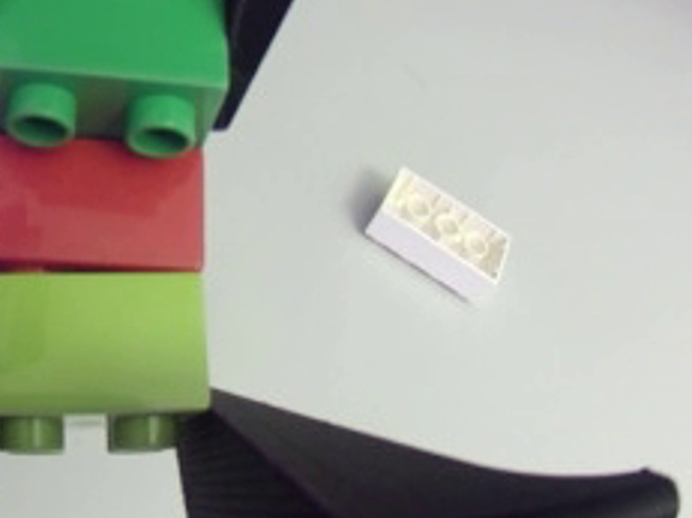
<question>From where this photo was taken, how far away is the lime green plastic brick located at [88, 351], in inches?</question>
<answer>About 3.4 in</answer>
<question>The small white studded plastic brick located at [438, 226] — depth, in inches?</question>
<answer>About 12.2 in</answer>
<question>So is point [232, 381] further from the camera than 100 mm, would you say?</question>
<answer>Yep</answer>
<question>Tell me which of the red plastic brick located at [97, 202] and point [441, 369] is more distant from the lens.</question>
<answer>Point [441, 369]</answer>
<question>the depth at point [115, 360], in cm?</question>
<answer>About 8.7 cm</answer>
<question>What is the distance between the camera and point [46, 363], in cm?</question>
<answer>About 8.3 cm</answer>
